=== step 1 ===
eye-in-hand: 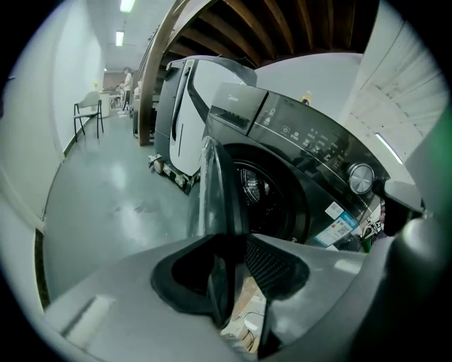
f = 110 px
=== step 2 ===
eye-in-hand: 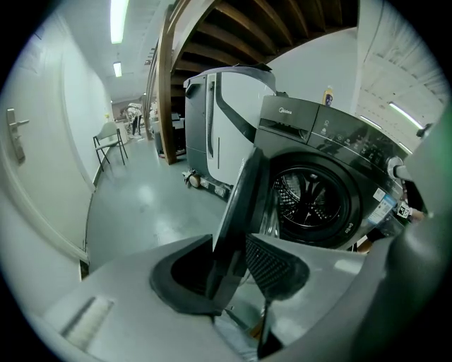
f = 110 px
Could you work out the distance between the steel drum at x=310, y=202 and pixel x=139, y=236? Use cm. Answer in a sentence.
The vector from the steel drum at x=310, y=202 to pixel x=139, y=236 has a length of 137.7 centimeters.

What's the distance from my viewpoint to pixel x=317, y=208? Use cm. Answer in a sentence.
From the viewpoint of this photo, pixel x=317, y=208 is 66.5 centimeters away.

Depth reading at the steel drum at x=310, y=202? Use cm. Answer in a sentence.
The estimated depth of the steel drum at x=310, y=202 from the camera is 71.5 centimeters.

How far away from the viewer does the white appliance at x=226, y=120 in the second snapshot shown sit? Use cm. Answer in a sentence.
Looking through the camera, the white appliance at x=226, y=120 in the second snapshot shown is about 60.9 centimeters away.

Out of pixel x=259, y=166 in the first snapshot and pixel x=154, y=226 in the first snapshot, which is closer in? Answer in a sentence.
The nearer to the camera, of pixel x=259, y=166 in the first snapshot and pixel x=154, y=226 in the first snapshot, is pixel x=259, y=166 in the first snapshot.

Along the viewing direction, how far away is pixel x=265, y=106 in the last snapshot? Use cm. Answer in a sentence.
Looking through the camera, pixel x=265, y=106 in the last snapshot is about 33.6 centimeters away.

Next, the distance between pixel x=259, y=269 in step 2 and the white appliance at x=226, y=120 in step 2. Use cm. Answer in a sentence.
The estimated distance from the white appliance at x=226, y=120 in step 2 to pixel x=259, y=269 in step 2 is 70.4 centimeters.

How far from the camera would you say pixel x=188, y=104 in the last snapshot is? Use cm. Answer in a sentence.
The picture puts pixel x=188, y=104 in the last snapshot at a depth of 69.1 centimeters.

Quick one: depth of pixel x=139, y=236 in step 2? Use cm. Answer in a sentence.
From where the picture was taken, pixel x=139, y=236 in step 2 is about 63.9 centimeters away.

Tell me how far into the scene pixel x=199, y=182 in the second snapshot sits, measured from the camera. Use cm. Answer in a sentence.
From where the picture was taken, pixel x=199, y=182 in the second snapshot is about 108.4 centimeters away.

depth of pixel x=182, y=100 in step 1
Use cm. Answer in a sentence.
The estimated depth of pixel x=182, y=100 in step 1 from the camera is 54.5 centimeters.

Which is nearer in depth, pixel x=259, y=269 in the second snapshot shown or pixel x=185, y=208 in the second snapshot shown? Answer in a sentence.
In the depth comparison of pixel x=259, y=269 in the second snapshot shown and pixel x=185, y=208 in the second snapshot shown, the closer one is pixel x=259, y=269 in the second snapshot shown.

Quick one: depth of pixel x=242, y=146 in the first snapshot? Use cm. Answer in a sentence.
The depth at pixel x=242, y=146 in the first snapshot is 30.2 centimeters.

